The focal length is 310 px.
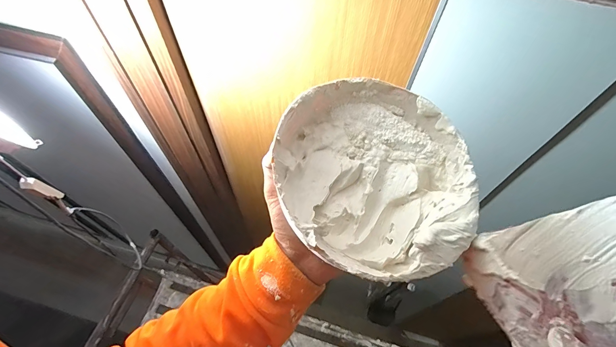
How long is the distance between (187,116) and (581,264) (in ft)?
2.82

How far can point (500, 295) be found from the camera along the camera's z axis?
224 mm

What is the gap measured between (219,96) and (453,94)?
55.5 cm

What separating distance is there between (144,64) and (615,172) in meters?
1.10

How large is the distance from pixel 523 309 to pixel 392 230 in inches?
4.21

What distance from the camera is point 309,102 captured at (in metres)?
0.28

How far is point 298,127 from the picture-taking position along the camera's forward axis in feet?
0.96

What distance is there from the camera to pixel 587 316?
0.18 meters

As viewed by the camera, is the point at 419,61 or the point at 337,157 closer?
the point at 337,157

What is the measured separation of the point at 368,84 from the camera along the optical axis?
294mm

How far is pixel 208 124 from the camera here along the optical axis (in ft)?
2.95

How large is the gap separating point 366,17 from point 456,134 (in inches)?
13.10

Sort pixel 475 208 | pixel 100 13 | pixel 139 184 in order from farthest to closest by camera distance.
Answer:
pixel 139 184 > pixel 100 13 > pixel 475 208

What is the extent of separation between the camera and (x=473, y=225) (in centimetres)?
24.2

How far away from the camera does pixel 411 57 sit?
558 mm

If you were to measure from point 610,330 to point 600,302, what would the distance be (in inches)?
0.57

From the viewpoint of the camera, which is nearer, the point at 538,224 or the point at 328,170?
the point at 538,224

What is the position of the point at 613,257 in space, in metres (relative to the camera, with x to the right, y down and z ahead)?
(0.164, 0.045, 0.167)

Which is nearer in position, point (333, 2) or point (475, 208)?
point (475, 208)

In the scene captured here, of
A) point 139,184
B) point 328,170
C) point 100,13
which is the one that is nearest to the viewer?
point 328,170

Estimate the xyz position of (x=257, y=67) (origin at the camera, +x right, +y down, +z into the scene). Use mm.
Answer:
(-122, -258, 753)

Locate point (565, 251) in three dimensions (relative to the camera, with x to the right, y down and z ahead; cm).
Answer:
(15.6, 4.7, 18.8)

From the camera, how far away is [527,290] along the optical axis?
207 millimetres
